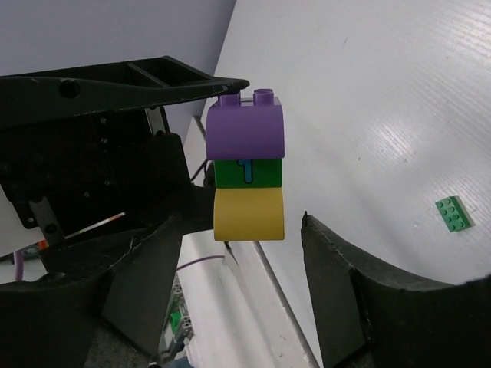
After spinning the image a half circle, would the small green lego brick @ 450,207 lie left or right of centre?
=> left
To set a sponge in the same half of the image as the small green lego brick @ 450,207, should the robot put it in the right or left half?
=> right
